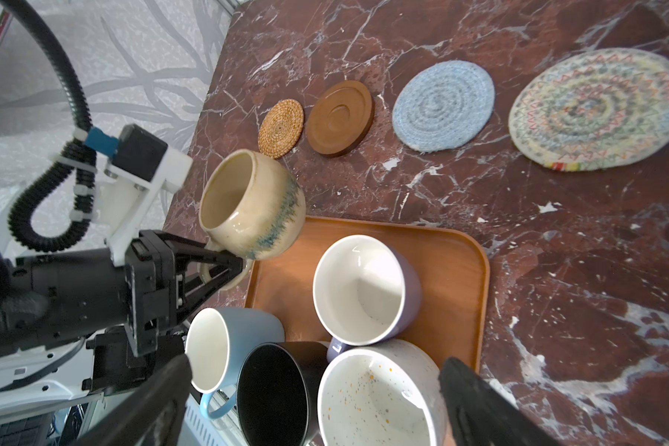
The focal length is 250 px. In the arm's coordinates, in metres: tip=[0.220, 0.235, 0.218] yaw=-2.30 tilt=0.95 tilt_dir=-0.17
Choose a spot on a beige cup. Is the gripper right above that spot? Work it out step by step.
Beige cup: at (251, 204)
Spot straight below the gripper: (430, 328)
Error right in the picture ≈ -0.099 m
Error up in the picture ≈ 0.100 m
Picture right, in the arm's axes = (cos(yaw), sin(yaw)) = (cos(-2.30), sin(-2.30)) = (-0.666, -0.746)
Picture up, in the arm's axes = (-sin(yaw), cos(yaw)) = (0.746, -0.666)
Move = error right × picture right + error up × picture up = -0.099 × (-0.666, -0.746) + 0.100 × (0.746, -0.666) = (0.141, 0.007) m
Target = tip + move = (0.220, 0.235) + (0.141, 0.007) = (0.361, 0.242) m
Length of the move = √(0.141² + 0.007²) = 0.141 m
Lined up (within 0.02 m)? 0.141 ≥ 0.02, so no
